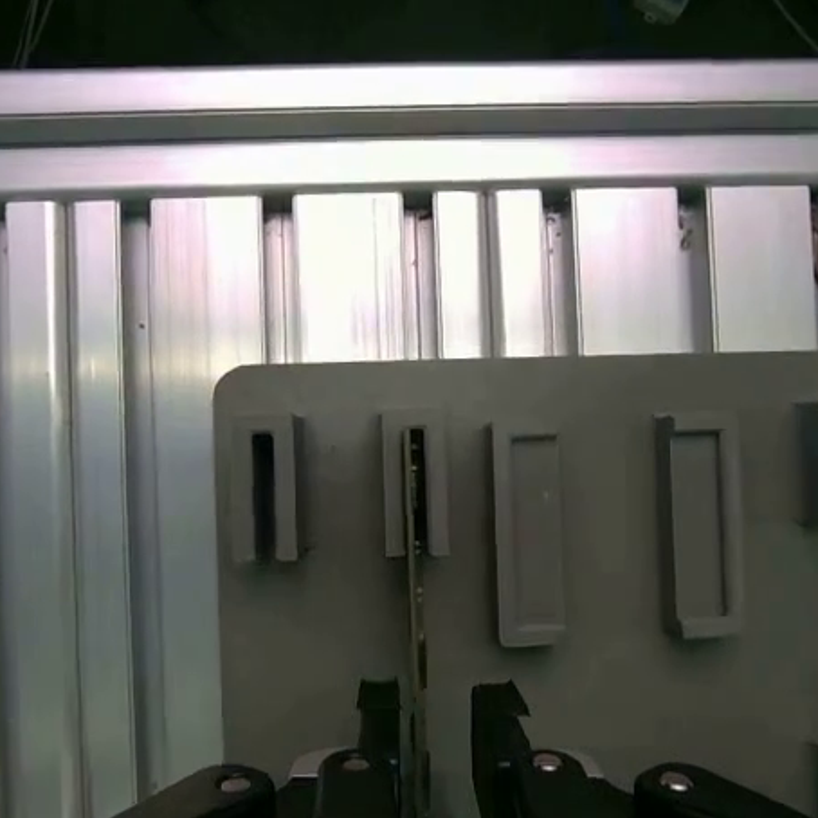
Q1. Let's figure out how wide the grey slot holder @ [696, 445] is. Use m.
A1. 0.021 m

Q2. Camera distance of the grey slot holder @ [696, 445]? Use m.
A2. 0.186 m

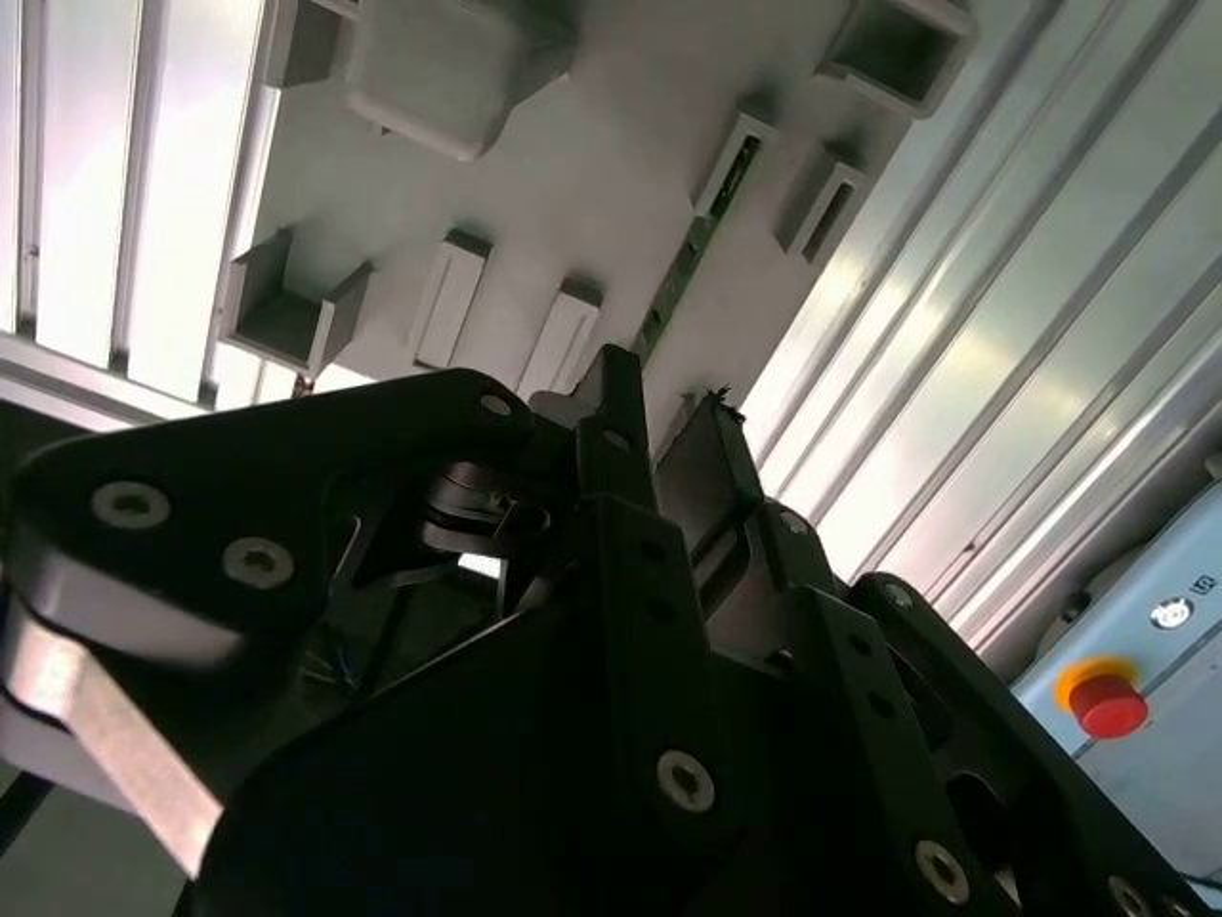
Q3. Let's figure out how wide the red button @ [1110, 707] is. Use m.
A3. 0.027 m

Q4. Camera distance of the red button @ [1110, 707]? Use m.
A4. 0.333 m

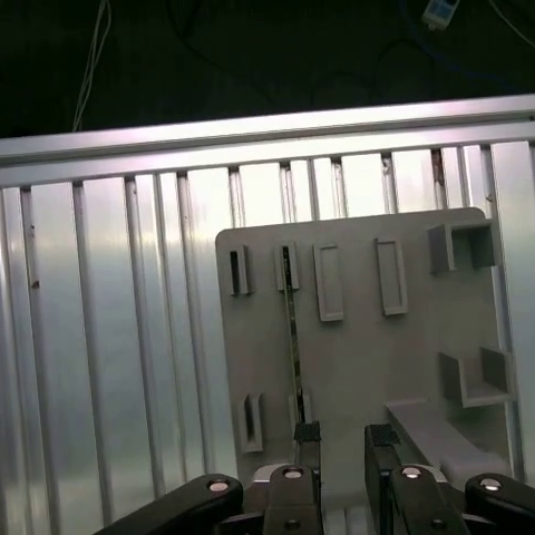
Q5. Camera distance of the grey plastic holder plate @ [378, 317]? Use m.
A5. 0.333 m

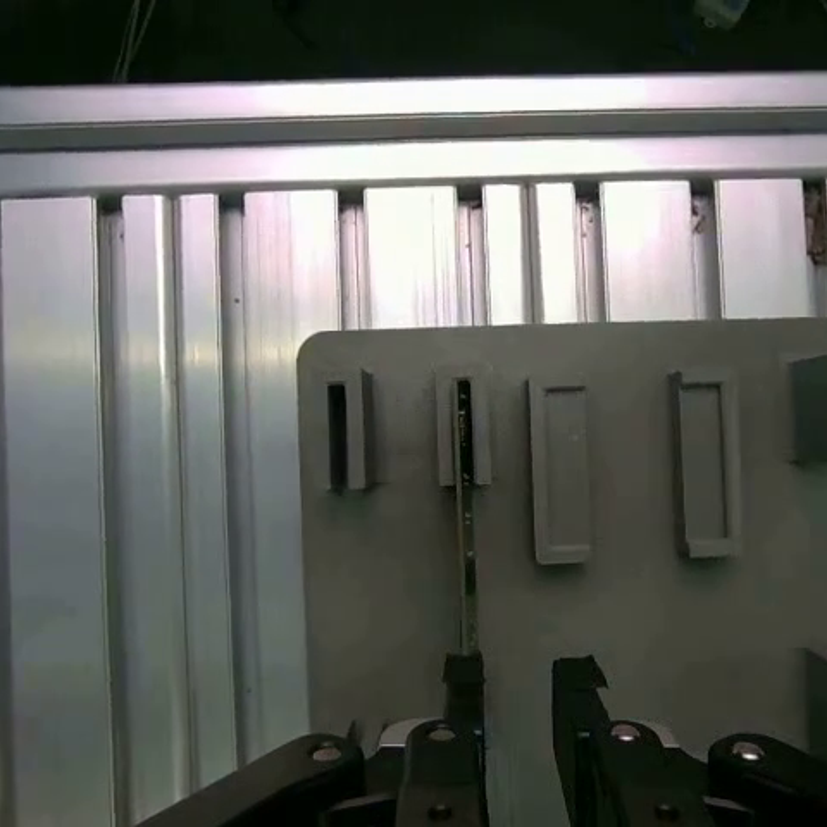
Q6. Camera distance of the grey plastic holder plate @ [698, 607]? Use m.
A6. 0.220 m

